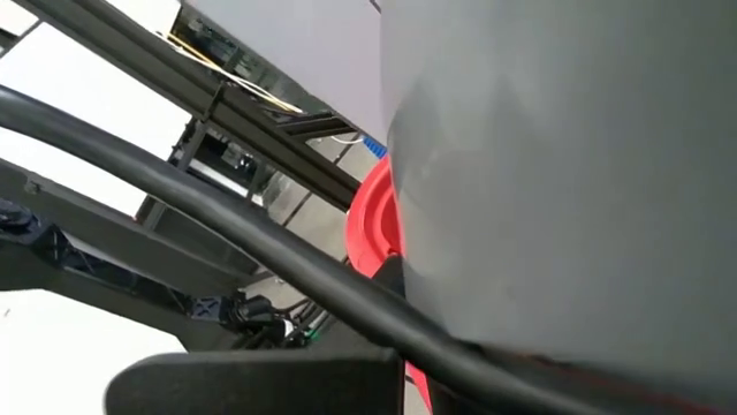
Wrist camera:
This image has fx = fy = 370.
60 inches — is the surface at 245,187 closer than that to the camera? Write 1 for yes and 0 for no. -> 0
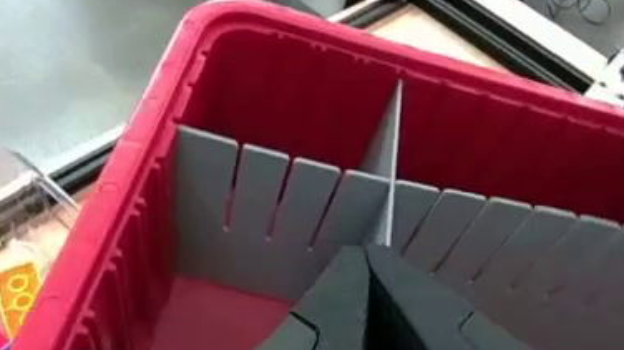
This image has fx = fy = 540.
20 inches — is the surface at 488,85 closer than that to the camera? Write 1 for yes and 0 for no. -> 1
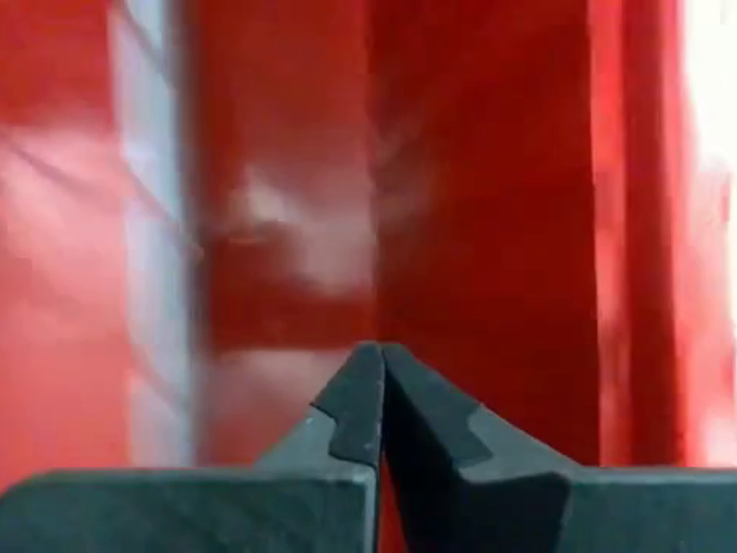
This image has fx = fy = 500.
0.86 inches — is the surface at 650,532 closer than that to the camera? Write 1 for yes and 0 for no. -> 0
